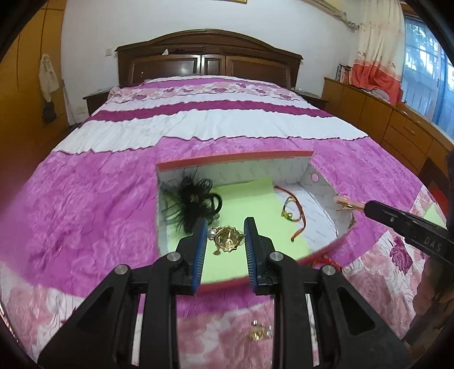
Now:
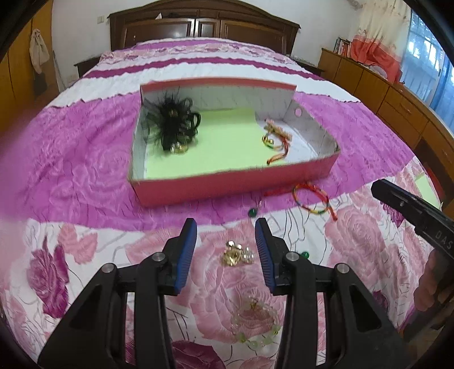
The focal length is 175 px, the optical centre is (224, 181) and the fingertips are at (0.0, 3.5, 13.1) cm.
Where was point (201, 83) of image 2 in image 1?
[219, 160]
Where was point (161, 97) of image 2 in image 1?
[179, 176]
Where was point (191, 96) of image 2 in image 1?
[210, 175]
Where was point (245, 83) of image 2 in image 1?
[264, 156]
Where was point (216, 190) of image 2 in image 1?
[242, 282]
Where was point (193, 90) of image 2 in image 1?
[212, 167]
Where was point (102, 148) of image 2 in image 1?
[121, 224]
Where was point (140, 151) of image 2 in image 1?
[161, 233]
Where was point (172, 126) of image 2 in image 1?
[193, 211]
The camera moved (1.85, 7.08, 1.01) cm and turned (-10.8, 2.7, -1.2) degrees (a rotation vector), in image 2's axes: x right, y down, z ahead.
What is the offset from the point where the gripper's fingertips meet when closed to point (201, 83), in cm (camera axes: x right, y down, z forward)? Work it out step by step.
Same point in image 1: (219, 160)
Lens distortion: too large to triangulate
Depth ≈ 23.6 cm
Right of the camera ≈ -3.6 cm
Down from the camera ≈ -14.9 cm
Offset = (right, down, depth) − fingertips = (-3.6, -14.9, 23.6) − (0.0, 3.5, 13.1) = (-3.6, -18.4, 10.5) cm
Would the fingertips close on that exact spot? no
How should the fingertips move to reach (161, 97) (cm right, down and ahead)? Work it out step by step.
Same point in image 1: (179, 176)
Lens distortion: too large to triangulate
Depth ≈ 23.0 cm
Right of the camera ≈ -9.5 cm
Down from the camera ≈ -12.6 cm
Offset = (right, down, depth) − fingertips = (-9.5, -12.6, 23.0) − (0.0, 3.5, 13.1) = (-9.5, -16.1, 9.9) cm
Would the fingertips close on that exact spot? no
